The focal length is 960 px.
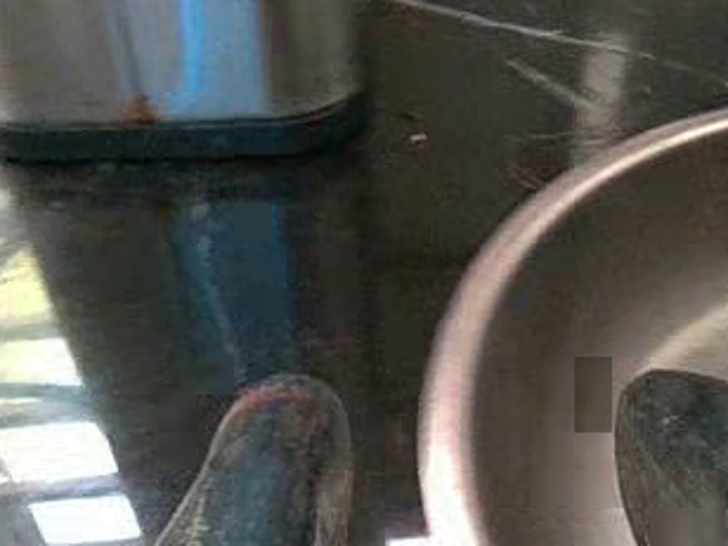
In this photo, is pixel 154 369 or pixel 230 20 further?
pixel 230 20

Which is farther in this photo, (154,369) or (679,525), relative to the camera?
(154,369)

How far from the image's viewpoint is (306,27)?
9.37 inches

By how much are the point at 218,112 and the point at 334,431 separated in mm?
180

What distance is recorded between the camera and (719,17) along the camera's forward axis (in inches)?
12.81

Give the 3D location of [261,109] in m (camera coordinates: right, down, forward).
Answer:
(-0.027, -0.043, 0.252)

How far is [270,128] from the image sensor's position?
256 mm

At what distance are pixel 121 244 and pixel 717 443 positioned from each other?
0.185 meters

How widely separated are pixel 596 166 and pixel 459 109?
0.115m

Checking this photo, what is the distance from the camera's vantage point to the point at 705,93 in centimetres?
28.3

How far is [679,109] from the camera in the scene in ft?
0.907

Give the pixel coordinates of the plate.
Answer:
(575, 473)

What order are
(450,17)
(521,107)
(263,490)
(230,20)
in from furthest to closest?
(450,17) > (521,107) > (230,20) > (263,490)

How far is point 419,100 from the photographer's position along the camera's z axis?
0.938 ft

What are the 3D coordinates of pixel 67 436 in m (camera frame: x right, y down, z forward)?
(-0.059, 0.033, 0.186)

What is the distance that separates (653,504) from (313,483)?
0.035 meters

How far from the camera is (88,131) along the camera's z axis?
0.844 ft

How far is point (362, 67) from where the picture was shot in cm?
26.0
